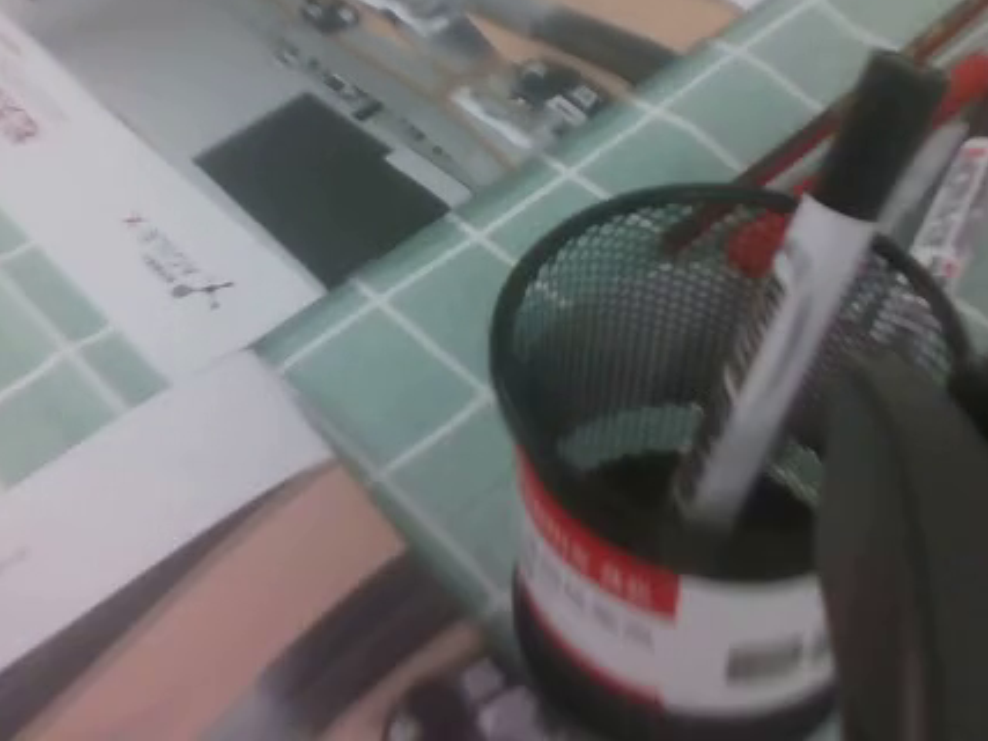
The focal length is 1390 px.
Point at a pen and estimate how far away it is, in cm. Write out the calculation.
Pixel: (790, 318)
Opposite edges: (767, 276), (838, 310)
Apparent size = √((838 − 767)² + (310 − 276)²) = 79 px
True size ≈ 1.4 cm
Depth = focal length × true size ÷ apparent size = 1390 × 1.4 ÷ 79 = 24.6 cm
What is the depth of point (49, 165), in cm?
45.8
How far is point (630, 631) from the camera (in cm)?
27.7
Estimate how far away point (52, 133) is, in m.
0.469
